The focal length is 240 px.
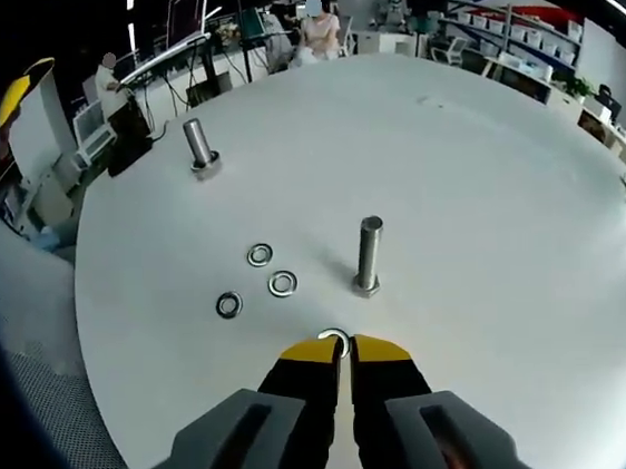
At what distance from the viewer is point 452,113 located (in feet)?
0.97

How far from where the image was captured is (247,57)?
1.43 m

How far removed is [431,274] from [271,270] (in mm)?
107

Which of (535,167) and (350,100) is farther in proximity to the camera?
(350,100)

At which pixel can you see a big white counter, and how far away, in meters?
(498, 191), 0.177 meters

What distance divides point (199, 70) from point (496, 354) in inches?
87.70

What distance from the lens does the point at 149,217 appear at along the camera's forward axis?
0.705ft

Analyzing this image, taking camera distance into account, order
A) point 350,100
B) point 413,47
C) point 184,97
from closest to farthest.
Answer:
point 350,100, point 184,97, point 413,47

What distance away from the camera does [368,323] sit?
0.411 feet

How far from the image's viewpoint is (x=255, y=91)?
1.461ft

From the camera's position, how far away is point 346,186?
199 millimetres

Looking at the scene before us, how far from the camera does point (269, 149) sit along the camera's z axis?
25.7cm

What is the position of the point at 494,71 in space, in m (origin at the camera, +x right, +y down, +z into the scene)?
(3.248, -3.076, 2.567)

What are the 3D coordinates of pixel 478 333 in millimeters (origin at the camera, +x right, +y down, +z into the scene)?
(98, 61, 107)

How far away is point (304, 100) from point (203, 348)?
1.254ft

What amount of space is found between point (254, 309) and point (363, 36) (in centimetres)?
372.0

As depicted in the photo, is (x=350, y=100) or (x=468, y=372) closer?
(x=468, y=372)

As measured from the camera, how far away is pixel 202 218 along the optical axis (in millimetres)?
199
